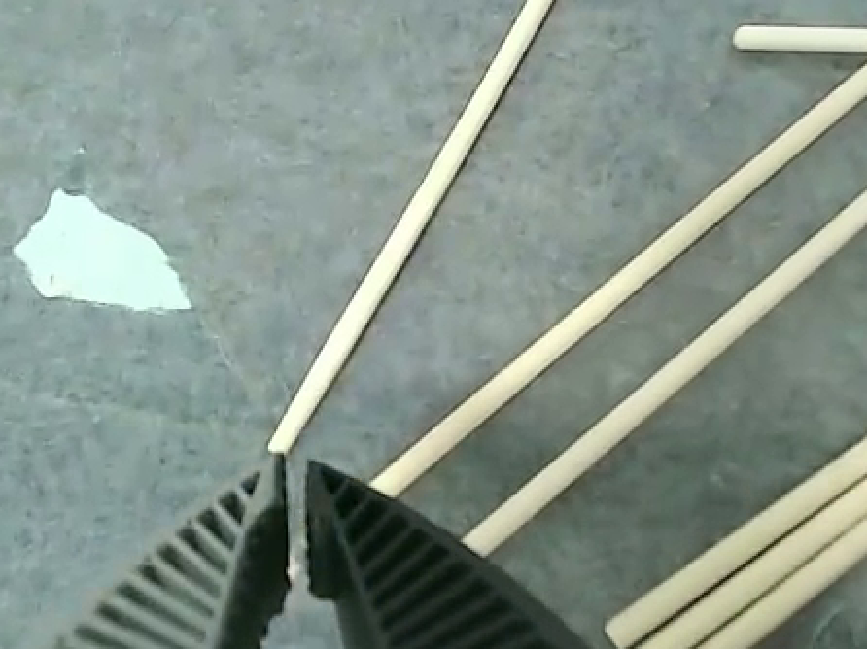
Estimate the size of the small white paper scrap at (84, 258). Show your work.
True size: about 3.5 cm
Endpoints: (32, 226), (167, 310)
Size in the image = sqrt((167 - 32)^2 + (310 - 226)^2) = 159 px
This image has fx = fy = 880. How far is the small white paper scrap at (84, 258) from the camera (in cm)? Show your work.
Distance from the camera = focal length * true size / size in the image = 880 * 3.5 / 159 = 19.4 cm
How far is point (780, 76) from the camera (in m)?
0.19
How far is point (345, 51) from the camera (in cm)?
19.4
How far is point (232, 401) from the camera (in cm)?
18.4
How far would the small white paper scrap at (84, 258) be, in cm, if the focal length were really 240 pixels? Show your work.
Distance from the camera = focal length * true size / size in the image = 240 * 3.5 / 159 = 5.3 cm
